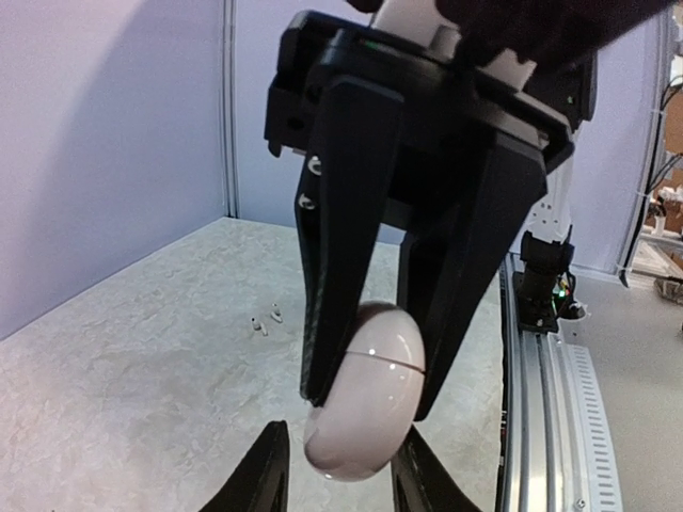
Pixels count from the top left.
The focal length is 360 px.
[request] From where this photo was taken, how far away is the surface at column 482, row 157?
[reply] 8.8 centimetres
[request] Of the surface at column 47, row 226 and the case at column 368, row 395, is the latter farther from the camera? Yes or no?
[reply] no
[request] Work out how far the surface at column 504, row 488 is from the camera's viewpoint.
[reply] 26.9 centimetres
